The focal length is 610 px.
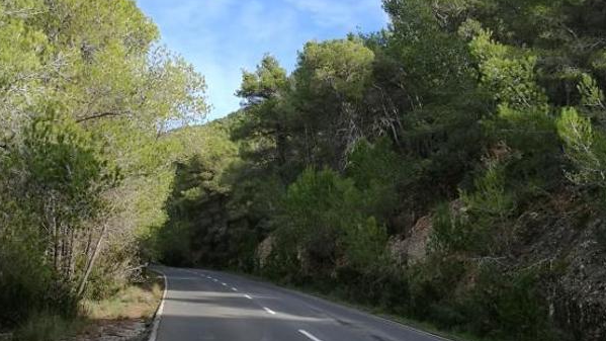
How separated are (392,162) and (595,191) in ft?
49.3

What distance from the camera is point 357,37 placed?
42.1 metres

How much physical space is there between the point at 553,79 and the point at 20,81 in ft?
52.8

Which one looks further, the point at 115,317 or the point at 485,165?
the point at 485,165

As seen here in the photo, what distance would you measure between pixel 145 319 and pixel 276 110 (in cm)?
2901

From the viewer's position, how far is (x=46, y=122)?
12432mm

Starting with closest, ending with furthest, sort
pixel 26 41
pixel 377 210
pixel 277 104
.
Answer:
pixel 26 41
pixel 377 210
pixel 277 104

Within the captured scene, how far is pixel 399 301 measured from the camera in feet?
81.6

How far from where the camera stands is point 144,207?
20005mm

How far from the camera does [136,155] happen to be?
621 inches

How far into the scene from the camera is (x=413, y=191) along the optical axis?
3225 centimetres

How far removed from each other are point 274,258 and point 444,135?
929 inches

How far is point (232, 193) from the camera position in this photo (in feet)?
201

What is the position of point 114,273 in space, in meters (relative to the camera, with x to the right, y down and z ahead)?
(-6.73, 3.69, 21.63)

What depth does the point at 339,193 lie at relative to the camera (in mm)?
35320

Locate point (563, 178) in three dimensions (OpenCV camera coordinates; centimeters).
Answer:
(825, 26, 1953)

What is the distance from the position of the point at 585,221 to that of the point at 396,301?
9560mm

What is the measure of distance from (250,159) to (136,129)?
3757 cm

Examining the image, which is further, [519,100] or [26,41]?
[519,100]

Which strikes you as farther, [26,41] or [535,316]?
[535,316]

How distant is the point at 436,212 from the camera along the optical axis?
23.2 m

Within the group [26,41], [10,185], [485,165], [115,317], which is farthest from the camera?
[485,165]

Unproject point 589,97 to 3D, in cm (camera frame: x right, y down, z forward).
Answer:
(706, -179, 1526)
